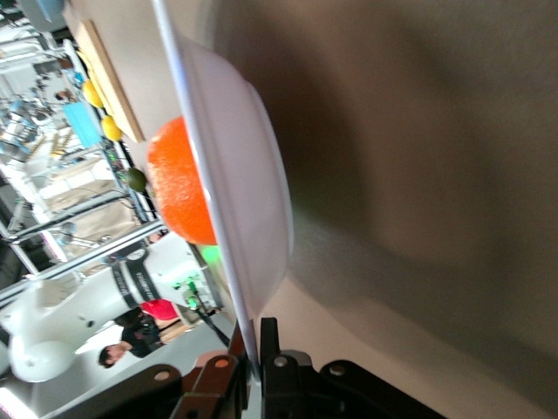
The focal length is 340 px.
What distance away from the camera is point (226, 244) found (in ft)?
0.375

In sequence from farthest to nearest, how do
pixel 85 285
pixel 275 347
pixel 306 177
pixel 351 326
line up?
pixel 85 285, pixel 351 326, pixel 306 177, pixel 275 347

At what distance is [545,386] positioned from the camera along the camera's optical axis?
0.116 meters

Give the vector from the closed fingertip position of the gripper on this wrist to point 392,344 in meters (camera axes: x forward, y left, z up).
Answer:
(0.029, -0.075, -0.017)

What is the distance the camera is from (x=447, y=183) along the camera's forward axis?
4.47 inches

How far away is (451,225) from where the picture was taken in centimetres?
12.0

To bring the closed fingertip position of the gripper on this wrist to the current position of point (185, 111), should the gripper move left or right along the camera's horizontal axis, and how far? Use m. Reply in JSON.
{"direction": "left", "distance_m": 0.018}

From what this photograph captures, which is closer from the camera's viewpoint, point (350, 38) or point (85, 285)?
point (350, 38)

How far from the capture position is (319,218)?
0.199 m

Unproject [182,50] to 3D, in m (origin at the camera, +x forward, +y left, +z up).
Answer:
(0.104, 0.030, 0.050)

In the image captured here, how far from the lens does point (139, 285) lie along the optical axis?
0.742m

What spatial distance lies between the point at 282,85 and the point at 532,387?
16.3cm

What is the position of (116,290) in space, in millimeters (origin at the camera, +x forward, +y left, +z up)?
(725, 356, -171)

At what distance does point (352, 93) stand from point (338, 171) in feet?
0.132

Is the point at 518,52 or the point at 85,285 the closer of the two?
the point at 518,52

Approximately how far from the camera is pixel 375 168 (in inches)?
5.49

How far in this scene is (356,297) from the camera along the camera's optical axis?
204 mm

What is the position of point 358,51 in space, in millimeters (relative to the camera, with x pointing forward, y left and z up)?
(120, -28, 57)

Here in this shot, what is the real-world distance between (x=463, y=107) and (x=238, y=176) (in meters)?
0.073

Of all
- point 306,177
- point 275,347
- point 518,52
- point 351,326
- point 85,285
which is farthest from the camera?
point 85,285

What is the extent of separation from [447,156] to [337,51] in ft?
0.189

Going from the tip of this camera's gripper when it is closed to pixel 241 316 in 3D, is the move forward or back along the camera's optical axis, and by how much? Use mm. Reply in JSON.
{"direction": "back", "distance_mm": 36}

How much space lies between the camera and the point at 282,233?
0.142 metres

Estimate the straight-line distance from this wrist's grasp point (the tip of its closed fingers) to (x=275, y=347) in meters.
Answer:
0.035

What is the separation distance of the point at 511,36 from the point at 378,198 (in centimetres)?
7.6

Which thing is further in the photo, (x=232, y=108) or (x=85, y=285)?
(x=85, y=285)
